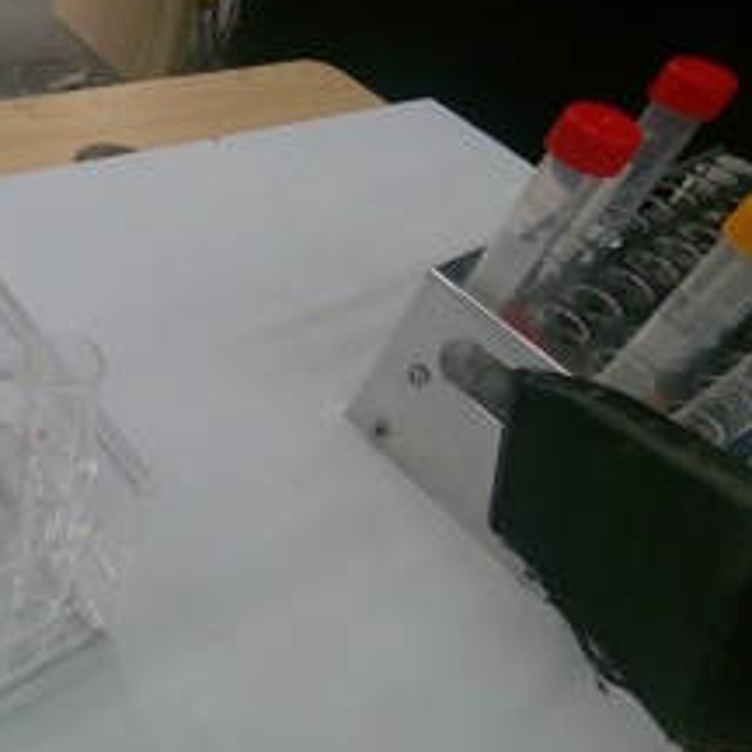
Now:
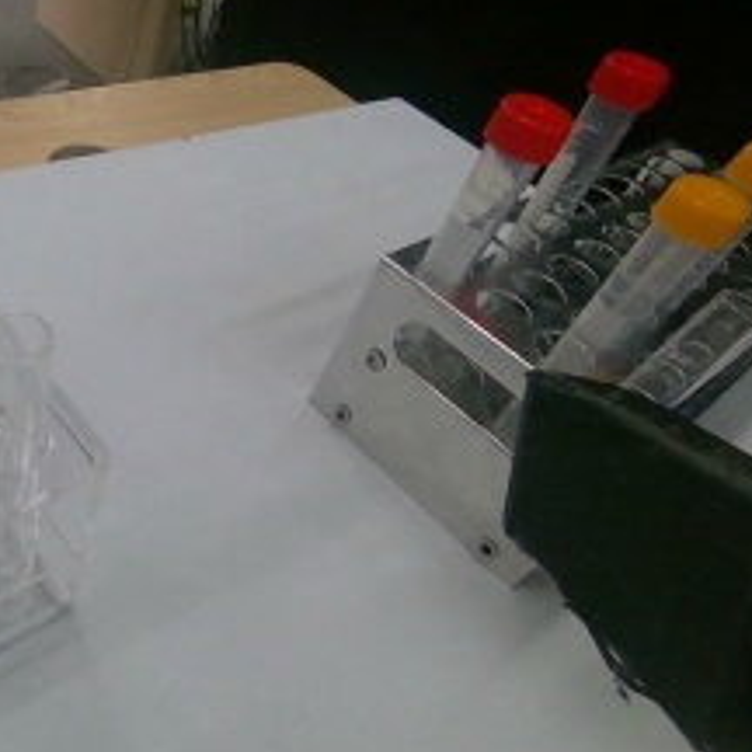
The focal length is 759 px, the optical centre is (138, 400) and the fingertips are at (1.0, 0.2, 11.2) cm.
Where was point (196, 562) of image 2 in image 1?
[233, 585]
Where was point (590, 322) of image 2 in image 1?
[648, 340]
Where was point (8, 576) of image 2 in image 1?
[40, 600]
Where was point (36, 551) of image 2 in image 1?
[72, 578]
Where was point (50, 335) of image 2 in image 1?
[101, 362]
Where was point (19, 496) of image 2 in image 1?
[57, 522]
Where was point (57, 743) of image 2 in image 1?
out of view
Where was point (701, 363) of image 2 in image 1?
out of view
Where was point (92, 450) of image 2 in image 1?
[137, 478]
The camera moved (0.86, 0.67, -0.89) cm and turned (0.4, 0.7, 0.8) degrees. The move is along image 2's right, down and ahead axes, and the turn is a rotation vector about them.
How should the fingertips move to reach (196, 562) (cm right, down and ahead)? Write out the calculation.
Match in image 1: (233, 585)
Lens distortion: small
With the camera's turn undone = (233, 585) rotated by (-0.4, -0.7, -0.8) degrees = (226, 589)
Parallax in x = 226 − 196 = 30 px
Pixels from centre = 226 − 138 = 88 px
Depth = (focal length × move right − pixels from centre × move ahead) ÷ parallax = (759 × 0.86 − 88 × (-0.89)) ÷ 30 = (652.74 − (-78.32)) ÷ 30 = 731.06 ÷ 30 = 24.4 cm
Right of the camera = (x − centre x) × depth ÷ focal length = (196 − 138) × 24.4 ÷ 759 = 1.9 cm
Down from the camera = (y − centre y) × depth ÷ focal length = (562 − 400) × 24.4 ÷ 759 = 5.2 cm
From the fingertips = (right, down, depth) − fingertips = (1.9, 5.2, 24.4) − (1.0, 0.2, 11.2) = (0.9, 5.0, 13.2) cm
Would the fingertips close on that exact spot? no
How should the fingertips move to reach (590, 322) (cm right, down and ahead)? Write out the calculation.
Match in image 1: (648, 340)
Lens distortion: small
With the camera's turn undone = (648, 340) rotated by (-0.4, -0.7, -0.8) degrees = (634, 339)
Parallax in x = 634 − 590 = 44 px
Pixels from centre = 634 − 138 = 496 px
Depth = (focal length × move right − pixels from centre × move ahead) ÷ parallax = (759 × 0.86 − 496 × (-0.89)) ÷ 44 = (652.74 − (-441.44)) ÷ 44 = 1094.18 ÷ 44 = 24.9 cm
Right of the camera = (x − centre x) × depth ÷ focal length = (590 − 138) × 24.9 ÷ 759 = 14.8 cm
Down from the camera = (y − centre y) × depth ÷ focal length = (322 − 400) × 24.9 ÷ 759 = -2.6 cm
From the fingertips = (right, down, depth) − fingertips = (14.8, -2.6, 24.9) − (1.0, 0.2, 11.2) = (13.8, -2.8, 13.7) cm
Would the fingertips close on that exact spot? no
